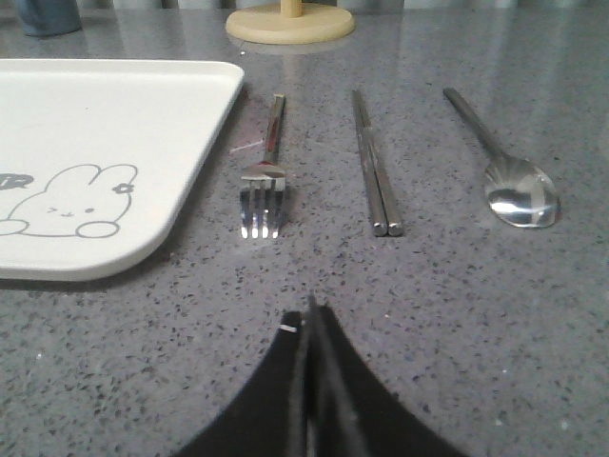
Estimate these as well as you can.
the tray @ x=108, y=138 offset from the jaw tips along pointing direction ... 0.21 metres
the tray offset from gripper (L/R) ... left by 0.13 metres
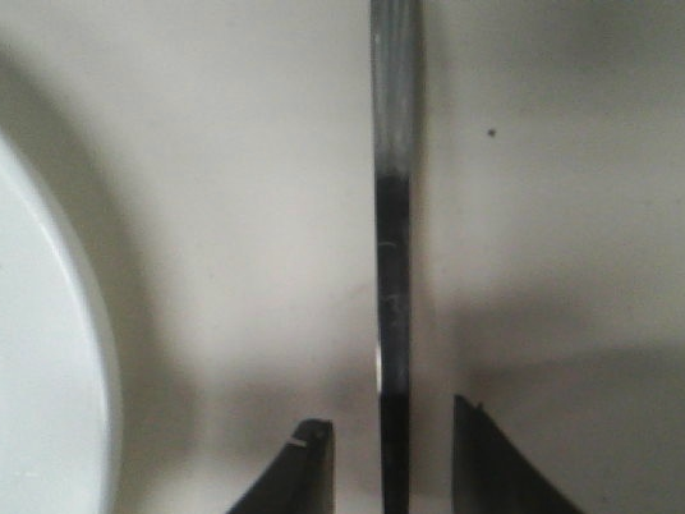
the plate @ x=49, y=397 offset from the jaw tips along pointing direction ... 0.02 metres
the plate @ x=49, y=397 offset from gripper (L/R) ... left by 0.08 metres
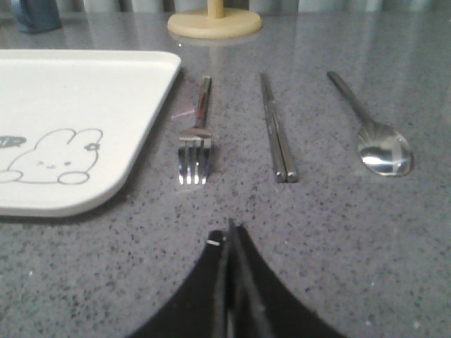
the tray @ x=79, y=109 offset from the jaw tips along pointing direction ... 0.21 metres
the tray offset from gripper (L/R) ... left by 0.13 metres
